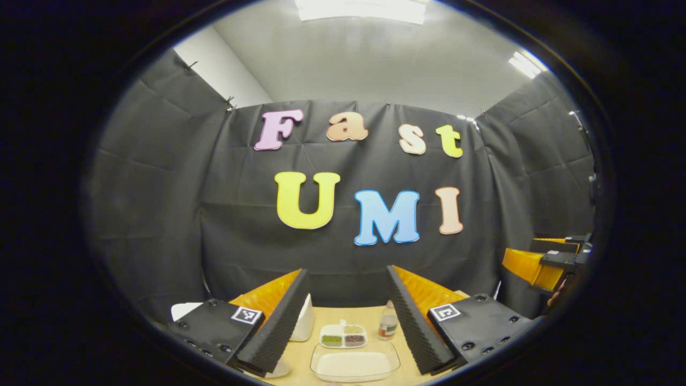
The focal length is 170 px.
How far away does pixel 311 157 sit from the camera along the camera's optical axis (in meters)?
0.93

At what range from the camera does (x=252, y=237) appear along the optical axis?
0.81 meters

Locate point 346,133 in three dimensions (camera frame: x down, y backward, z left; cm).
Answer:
(-42.4, -95.4, -1.7)

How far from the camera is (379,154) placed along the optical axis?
0.93 meters

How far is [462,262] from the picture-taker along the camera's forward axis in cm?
79.3

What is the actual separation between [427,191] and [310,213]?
677 mm

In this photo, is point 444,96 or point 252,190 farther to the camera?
point 444,96

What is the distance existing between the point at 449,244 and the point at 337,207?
71.2 centimetres

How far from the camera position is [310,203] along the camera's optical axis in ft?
2.91

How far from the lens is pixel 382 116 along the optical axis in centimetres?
97.6

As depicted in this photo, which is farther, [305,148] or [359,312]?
[305,148]

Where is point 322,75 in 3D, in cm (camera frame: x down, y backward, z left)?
(-174.3, -163.5, 26.9)

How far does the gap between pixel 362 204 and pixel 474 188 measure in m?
0.76

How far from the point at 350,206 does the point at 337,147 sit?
38.7cm

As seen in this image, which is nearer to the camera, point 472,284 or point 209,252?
point 472,284

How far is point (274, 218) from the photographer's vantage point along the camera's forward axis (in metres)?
0.85

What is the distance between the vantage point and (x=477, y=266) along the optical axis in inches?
27.09

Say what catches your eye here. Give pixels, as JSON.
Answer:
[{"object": "booth wall", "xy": [161, 203]}]
